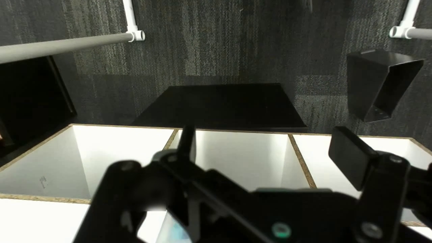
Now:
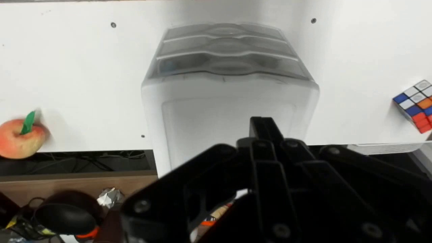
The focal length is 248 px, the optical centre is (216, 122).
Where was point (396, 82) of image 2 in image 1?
out of view
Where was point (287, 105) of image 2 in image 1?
out of view
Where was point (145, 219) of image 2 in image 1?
on the gripper
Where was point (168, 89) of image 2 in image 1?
out of view
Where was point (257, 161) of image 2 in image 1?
on the gripper
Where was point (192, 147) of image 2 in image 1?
out of view
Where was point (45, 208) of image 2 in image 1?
out of view
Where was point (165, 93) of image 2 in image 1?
out of view
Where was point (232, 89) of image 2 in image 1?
out of view
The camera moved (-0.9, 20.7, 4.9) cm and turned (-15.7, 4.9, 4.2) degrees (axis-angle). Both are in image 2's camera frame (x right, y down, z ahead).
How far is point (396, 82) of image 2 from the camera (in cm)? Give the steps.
Same point in image 1: out of view, so can't triangulate
Depth ≈ 44.1 cm
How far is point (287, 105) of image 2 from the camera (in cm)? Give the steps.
Same point in image 1: out of view, so can't triangulate
Depth ≈ 25.3 cm
